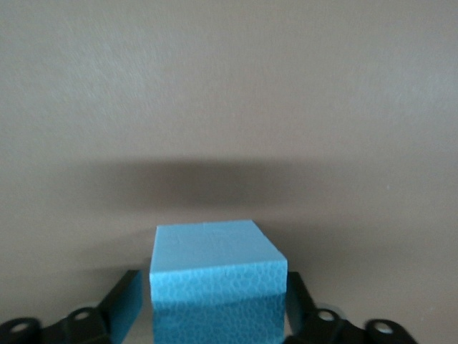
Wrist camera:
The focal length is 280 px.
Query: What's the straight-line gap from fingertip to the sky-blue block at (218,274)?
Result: The fingertips are 1.9 in from the sky-blue block at (218,274).
